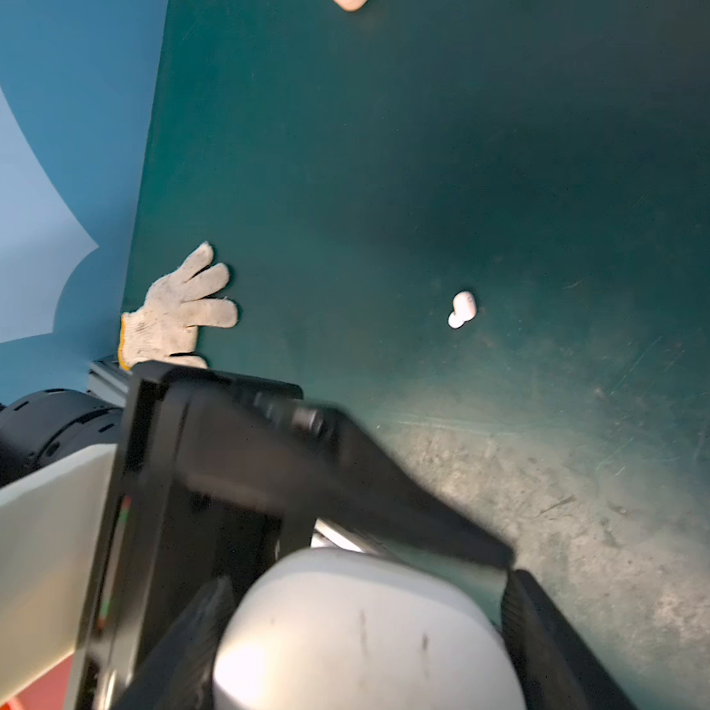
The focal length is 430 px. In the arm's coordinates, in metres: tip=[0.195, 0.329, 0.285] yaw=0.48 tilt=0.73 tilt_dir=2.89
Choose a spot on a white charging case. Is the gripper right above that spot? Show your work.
White charging case: at (366, 678)
Spot straight below the gripper: (348, 594)
Gap right in the image ≈ 0.015 m
Gap up in the image ≈ -0.002 m
Image right, in the arm's axes = (cos(yaw), sin(yaw)) = (cos(0.48), sin(0.48)) = (0.887, 0.462)
Image up, in the arm's axes = (-sin(yaw), cos(yaw)) = (-0.462, 0.887)
Move = gap right * image right + gap up * image up = 0.015 * (0.887, 0.462) + (-0.002) * (-0.462, 0.887) = (0.014, 0.005) m
Goal = tip + move = (0.195, 0.329) + (0.014, 0.005) = (0.209, 0.334) m
Length of the move = sqrt(0.014^2 + 0.005^2) = 0.015 m
Lined up (within 0.02 m)? 0.015 < 0.02, so yes
